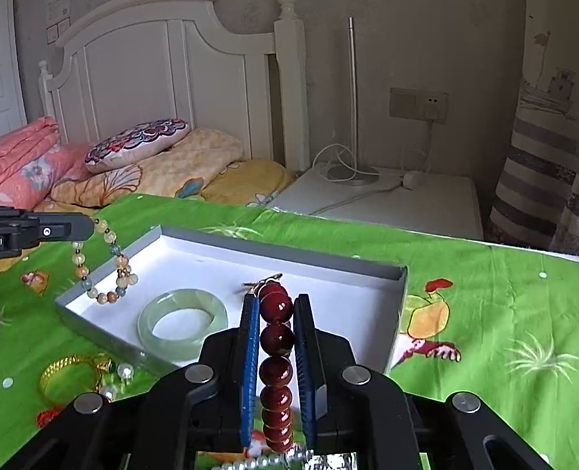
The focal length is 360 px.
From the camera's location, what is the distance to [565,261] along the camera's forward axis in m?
0.339

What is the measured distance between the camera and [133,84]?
1263 millimetres

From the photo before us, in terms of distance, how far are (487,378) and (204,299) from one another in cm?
24.8

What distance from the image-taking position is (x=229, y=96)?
1135mm

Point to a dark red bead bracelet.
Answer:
(277, 357)

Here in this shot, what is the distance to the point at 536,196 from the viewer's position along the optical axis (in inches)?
23.83

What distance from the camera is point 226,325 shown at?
0.941ft

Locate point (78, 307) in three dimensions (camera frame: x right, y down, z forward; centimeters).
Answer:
(-21.0, 7.5, 30.5)

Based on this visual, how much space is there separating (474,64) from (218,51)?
81.7 centimetres

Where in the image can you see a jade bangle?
(183, 317)

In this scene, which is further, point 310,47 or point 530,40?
point 310,47

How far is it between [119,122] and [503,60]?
1.491 m

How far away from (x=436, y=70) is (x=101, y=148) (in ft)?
3.478

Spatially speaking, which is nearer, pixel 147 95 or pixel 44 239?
pixel 44 239

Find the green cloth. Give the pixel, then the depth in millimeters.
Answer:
[530,317], 273 millimeters

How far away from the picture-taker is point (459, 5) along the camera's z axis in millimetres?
756

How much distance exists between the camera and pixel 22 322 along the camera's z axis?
0.962ft

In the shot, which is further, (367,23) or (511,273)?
(367,23)

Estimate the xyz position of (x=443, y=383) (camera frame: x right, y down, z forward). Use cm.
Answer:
(11.4, 11.0, 22.8)

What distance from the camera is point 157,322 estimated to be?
0.984 ft
